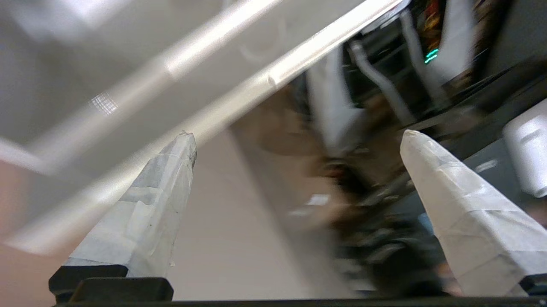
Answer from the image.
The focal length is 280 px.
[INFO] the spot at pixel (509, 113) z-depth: 0.369 meters
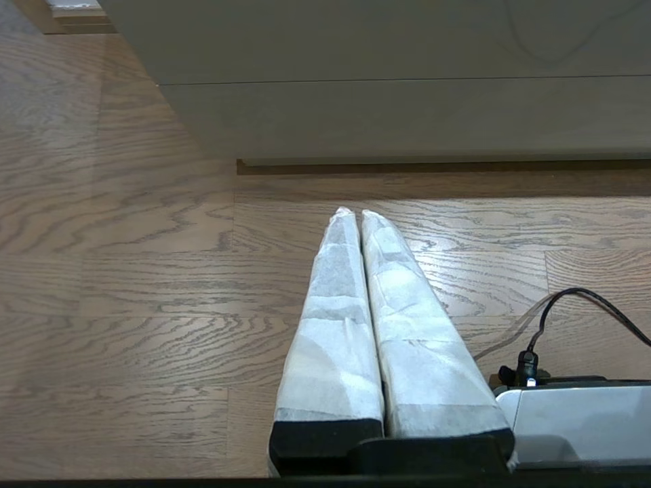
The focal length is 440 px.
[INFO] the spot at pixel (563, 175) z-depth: 0.909 meters
